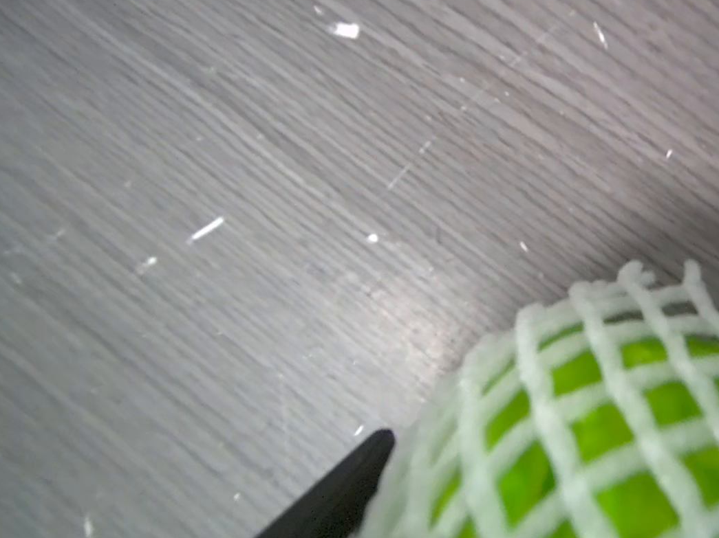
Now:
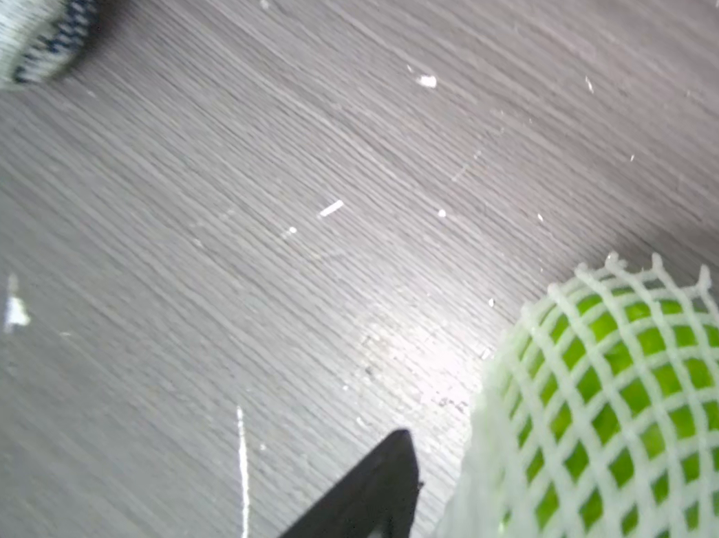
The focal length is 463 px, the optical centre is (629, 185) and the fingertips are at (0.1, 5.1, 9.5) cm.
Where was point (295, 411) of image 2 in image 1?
[166, 527]
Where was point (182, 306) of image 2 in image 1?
out of view
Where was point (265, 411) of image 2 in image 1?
[124, 527]
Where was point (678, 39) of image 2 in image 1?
out of view
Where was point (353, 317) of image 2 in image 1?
[245, 393]
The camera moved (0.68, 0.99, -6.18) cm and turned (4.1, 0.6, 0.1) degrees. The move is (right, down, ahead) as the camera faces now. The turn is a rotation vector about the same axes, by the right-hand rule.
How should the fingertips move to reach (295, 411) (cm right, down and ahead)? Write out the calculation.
In image 1: (166, 527)
Lens distortion: small
Without the rotation = (166, 527) rotated by (-4.1, -0.6, -0.1) degrees = (129, 586)
Shift in y = 586 − 411 = 175 px
Pixels from centre = 586 − 185 = 401 px
Depth = (focal length × move down − pixels from centre × move ahead) / shift = (463 × 0.99 − 401 × (-6.18)) / 175 = (458.37 − (-2478.18)) / 175 = 2936.55 / 175 = 16.8 cm
Right of the camera ≈ -12.1 cm
Down from the camera ≈ 7.7 cm
Offset = (right, down, depth) − fingertips = (-12.1, 7.7, 16.8) − (0.1, 5.1, 9.5) = (-12.2, 2.6, 7.3) cm
Is that point where the fingertips would close? no
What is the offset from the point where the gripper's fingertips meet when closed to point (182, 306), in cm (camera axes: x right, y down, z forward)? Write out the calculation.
In image 1: out of view, so can't triangulate
Depth ≈ 17.3 cm
Right of the camera ≈ -16.7 cm
Down from the camera ≈ 4.2 cm
Offset = (right, down, depth) − fingertips = (-16.7, 4.2, 17.3) − (0.1, 5.1, 9.5) = (-16.8, -0.9, 7.8) cm
Is that point where the fingertips would close? no
